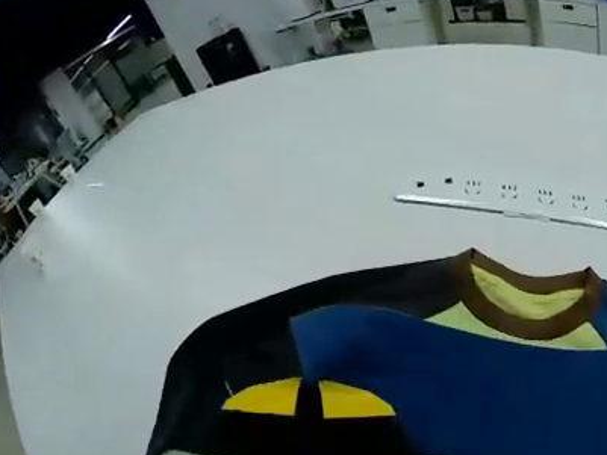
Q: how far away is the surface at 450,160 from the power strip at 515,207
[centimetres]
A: 11.2
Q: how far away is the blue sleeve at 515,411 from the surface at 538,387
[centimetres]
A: 2.3
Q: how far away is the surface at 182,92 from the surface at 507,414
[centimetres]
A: 363.7
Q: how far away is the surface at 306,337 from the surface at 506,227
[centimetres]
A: 24.8
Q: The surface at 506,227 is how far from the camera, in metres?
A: 0.268
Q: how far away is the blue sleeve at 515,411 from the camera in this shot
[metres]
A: 0.143
